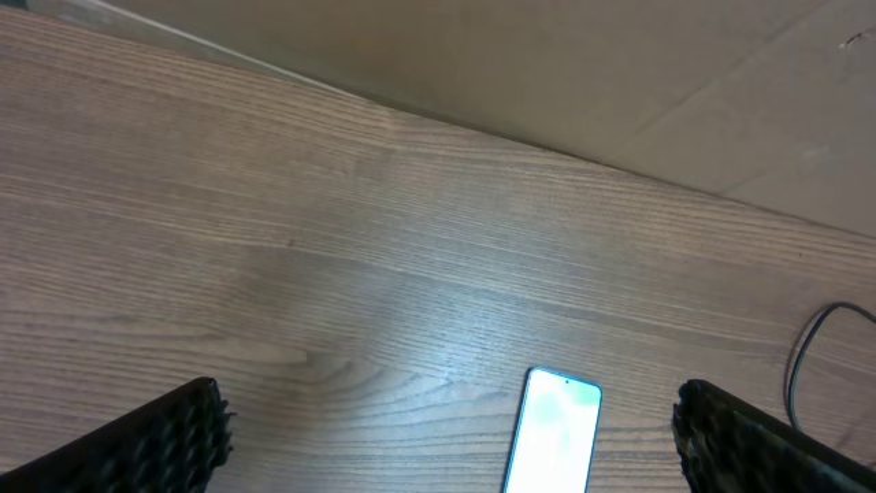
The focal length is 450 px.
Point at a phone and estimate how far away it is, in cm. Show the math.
Position in the image: (555, 437)
Edges: (516, 428), (594, 443)
Size in the image = sqrt((594 - 516)**2 + (443 - 428)**2) = 79 px
Actual size ~ 7.7 cm
Distance = focal length * actual size / size in the image = 450 * 7.7 / 79 = 43.9 cm
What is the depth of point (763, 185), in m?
0.461
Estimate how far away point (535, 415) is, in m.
0.408
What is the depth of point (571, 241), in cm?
46.1
